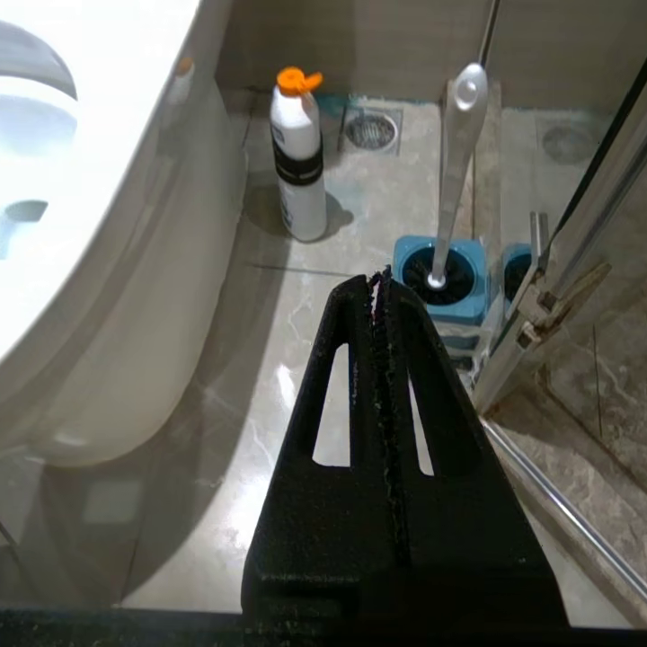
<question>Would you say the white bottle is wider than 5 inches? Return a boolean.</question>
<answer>False</answer>
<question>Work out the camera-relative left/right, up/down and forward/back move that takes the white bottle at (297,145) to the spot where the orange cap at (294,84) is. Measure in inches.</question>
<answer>0.1 inches to the left, 2.1 inches up and 2.0 inches back.</answer>
